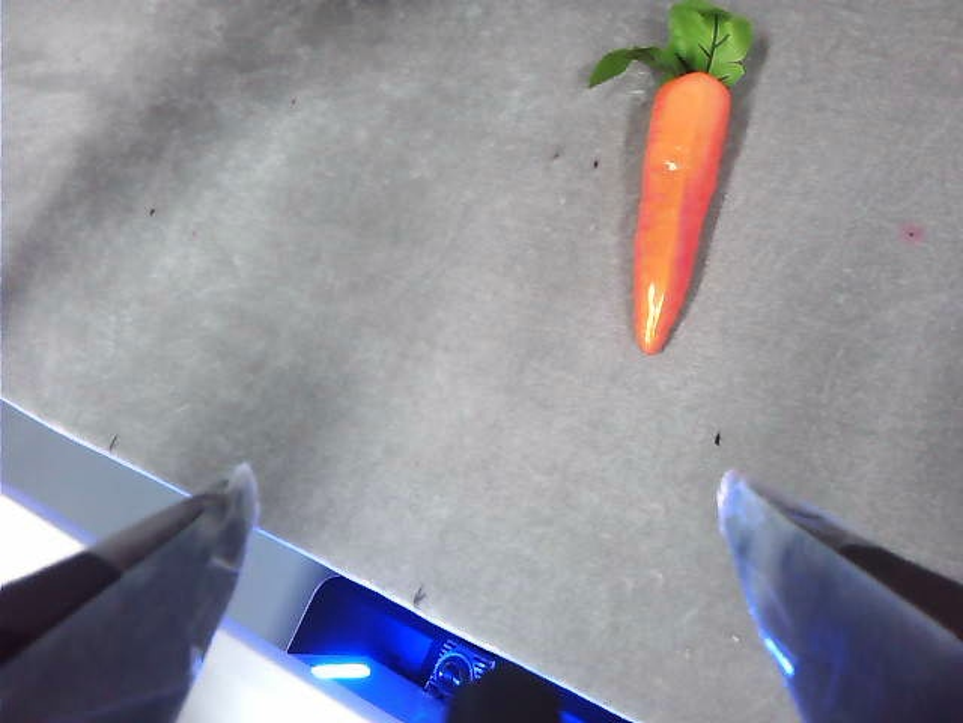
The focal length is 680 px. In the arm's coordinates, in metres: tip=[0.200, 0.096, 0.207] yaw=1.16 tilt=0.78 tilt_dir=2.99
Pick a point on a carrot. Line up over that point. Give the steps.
Carrot: pixel (700, 61)
Going straight down, the gripper lands at: (596, 572)
Error right in the picture ≈ 0.070 m
Error up in the picture ≈ 0.247 m
Picture right, in the arm's axes = (cos(yaw), sin(yaw)) = (cos(1.16), sin(1.16)) = (0.399, 0.917)
Picture up, in the arm's axes = (-sin(yaw), cos(yaw)) = (-0.917, 0.399)
Move = error right · picture right + error up · picture up = 0.070 · (0.399, 0.917) + 0.247 · (-0.917, 0.399) = (-0.199, 0.163) m
Target = tip + move = (0.200, 0.096) + (-0.199, 0.163) = (0.001, 0.259) m
Distance to move = √((-0.199)² + 0.163²) = 0.257 m
Already lined up (within 0.02 m)? 0.257 ≥ 0.02, so no
